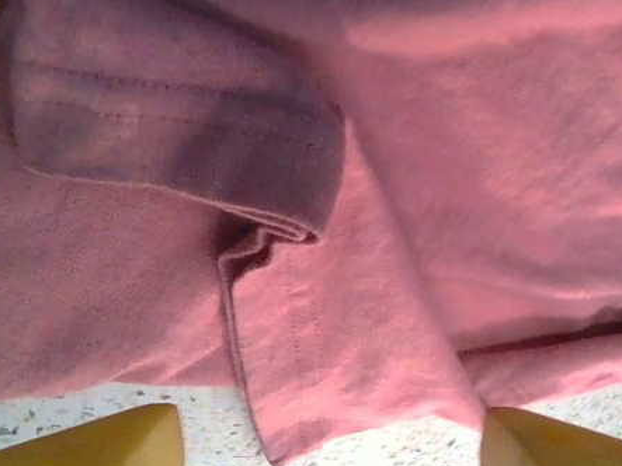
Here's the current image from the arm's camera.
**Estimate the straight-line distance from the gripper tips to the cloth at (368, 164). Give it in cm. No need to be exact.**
7 cm

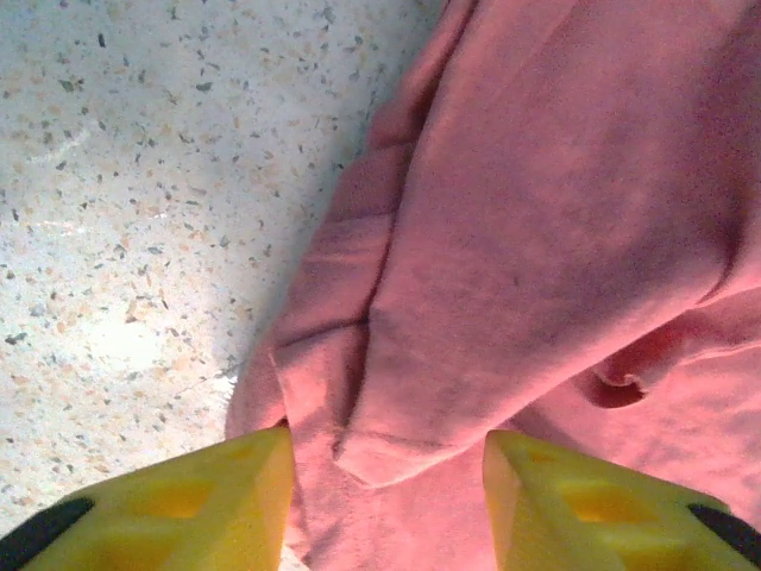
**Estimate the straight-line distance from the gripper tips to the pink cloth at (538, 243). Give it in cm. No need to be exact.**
8 cm

